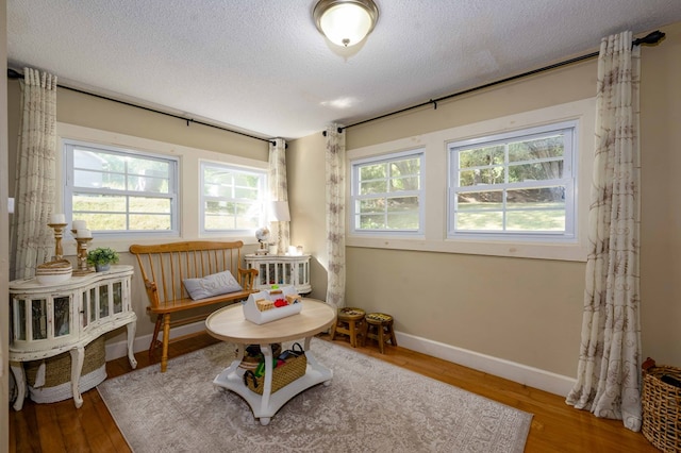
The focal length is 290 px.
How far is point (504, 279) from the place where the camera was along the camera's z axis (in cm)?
238

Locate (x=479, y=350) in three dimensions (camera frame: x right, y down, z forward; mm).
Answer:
(1214, 1084, 2502)

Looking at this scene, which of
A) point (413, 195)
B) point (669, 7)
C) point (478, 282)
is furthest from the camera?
point (413, 195)

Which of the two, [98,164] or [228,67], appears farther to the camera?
[98,164]

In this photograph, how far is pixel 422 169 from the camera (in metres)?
2.91

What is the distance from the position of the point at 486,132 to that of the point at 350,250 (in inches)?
72.8

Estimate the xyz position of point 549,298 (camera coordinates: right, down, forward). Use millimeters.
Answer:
(1592, 547, 2180)

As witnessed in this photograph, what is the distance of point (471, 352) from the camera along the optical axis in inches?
99.8

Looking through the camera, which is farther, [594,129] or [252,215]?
[252,215]

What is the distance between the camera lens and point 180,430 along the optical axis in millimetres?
1751

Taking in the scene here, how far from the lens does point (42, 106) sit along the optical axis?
2.23 m

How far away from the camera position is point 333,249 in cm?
334

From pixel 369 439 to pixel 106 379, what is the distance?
2.17 metres

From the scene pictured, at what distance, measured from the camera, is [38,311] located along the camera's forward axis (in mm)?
1903

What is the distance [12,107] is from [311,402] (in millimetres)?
3202

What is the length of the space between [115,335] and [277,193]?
229cm

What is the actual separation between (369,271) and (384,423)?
1621mm

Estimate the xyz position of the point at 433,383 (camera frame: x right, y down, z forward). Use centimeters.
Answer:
(73, 124, 226)

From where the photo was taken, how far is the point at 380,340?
282 centimetres

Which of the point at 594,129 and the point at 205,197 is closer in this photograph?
the point at 594,129

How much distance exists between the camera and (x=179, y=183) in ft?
10.5

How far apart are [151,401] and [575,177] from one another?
347 cm

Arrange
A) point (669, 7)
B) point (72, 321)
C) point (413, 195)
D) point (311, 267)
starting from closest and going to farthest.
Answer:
point (669, 7) → point (72, 321) → point (413, 195) → point (311, 267)
